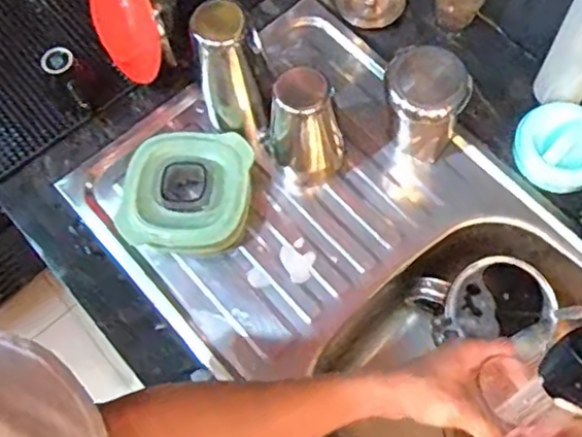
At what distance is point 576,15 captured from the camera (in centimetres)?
64.0

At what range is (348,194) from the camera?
2.741 ft

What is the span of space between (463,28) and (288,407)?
1.782 ft

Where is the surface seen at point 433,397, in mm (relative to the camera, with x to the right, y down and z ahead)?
(116, 146, 519)

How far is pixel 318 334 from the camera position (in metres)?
0.675

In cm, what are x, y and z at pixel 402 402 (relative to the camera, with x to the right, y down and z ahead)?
(9.1, 15.0, 52.1)

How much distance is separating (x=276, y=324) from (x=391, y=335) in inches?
6.25

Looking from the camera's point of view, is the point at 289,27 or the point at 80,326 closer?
the point at 289,27

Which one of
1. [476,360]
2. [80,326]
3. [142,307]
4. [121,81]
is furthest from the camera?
[80,326]

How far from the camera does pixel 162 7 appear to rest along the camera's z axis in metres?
0.728

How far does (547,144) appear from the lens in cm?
70.4

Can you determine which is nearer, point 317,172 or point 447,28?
point 317,172

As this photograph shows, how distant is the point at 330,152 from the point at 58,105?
1.088 ft

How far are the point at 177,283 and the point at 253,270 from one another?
8.3 centimetres

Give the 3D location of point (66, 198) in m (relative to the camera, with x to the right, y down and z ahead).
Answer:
(-0.259, -0.023, 0.754)

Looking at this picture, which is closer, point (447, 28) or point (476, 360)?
point (476, 360)

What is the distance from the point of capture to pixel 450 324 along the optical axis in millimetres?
667

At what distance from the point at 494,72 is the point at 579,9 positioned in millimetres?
171

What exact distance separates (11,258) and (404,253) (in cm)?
103.4

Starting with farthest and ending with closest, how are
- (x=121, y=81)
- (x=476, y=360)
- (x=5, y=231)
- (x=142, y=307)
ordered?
(x=5, y=231), (x=121, y=81), (x=142, y=307), (x=476, y=360)

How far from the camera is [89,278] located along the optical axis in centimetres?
70.2

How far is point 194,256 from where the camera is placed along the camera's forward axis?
0.705m

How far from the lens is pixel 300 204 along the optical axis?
30.26 inches
